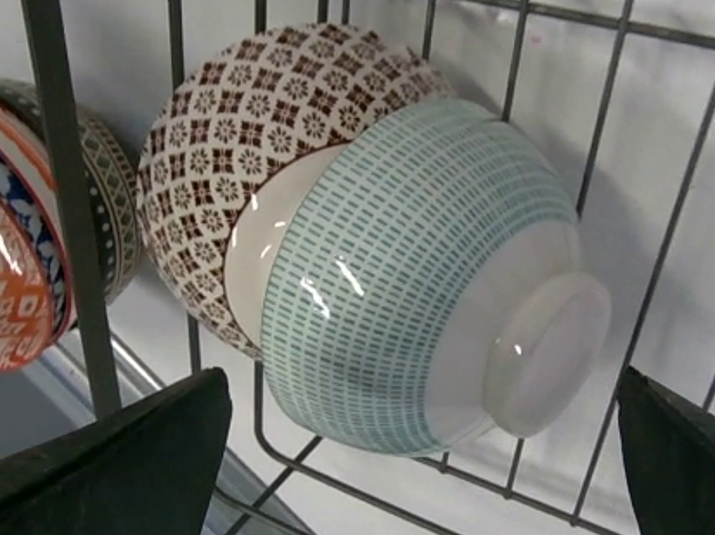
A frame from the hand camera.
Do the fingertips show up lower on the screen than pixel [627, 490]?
no
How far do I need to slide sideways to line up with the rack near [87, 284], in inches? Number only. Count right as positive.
-3.9
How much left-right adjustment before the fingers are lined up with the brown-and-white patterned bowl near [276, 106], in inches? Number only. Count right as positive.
-1.5
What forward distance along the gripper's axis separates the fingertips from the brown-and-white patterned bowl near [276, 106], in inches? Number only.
2.8
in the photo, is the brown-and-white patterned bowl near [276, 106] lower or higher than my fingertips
higher
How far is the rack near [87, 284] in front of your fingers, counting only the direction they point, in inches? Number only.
1.9
